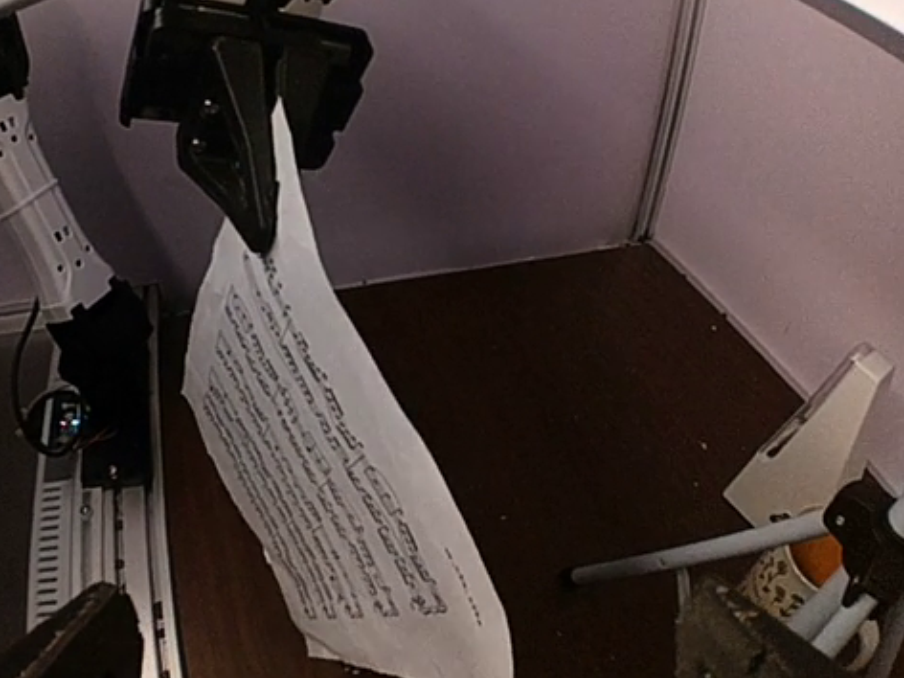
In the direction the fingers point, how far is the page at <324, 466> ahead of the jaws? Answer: 0.120 m.
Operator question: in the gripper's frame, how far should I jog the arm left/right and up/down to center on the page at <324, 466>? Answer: Left 0.028 m, down 0.067 m.
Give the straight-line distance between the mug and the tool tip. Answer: 0.434 m.
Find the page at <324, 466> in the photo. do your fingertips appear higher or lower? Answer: Lower.
